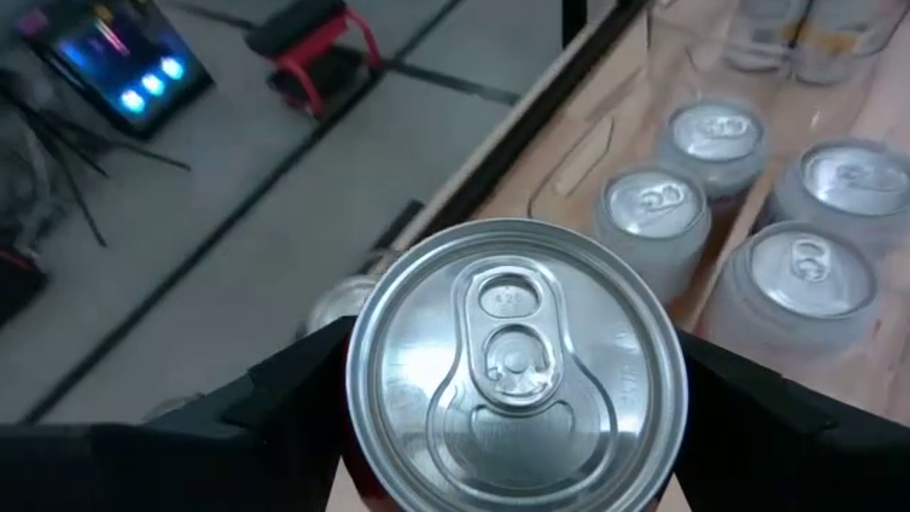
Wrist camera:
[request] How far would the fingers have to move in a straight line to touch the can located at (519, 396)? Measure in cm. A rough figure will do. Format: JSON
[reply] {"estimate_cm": 3}
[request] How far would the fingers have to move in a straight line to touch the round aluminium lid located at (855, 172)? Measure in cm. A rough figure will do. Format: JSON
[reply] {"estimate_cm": 25}
